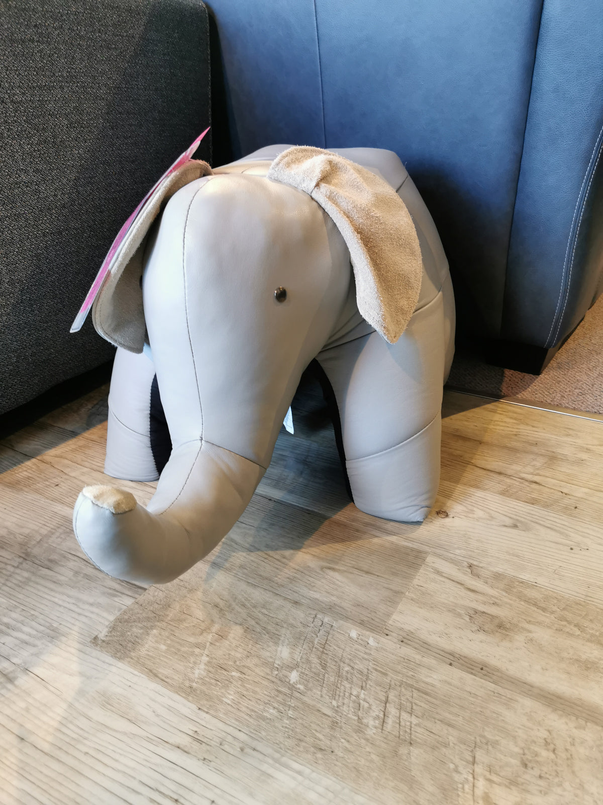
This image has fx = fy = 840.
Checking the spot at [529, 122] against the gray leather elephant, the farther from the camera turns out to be the spot at [529, 122].
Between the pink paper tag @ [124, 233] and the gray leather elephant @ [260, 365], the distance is 20 cm.
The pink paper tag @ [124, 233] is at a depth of 89 cm.
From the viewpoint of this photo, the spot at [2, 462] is 125 cm away.
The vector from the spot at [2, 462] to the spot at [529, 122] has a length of 88 cm.
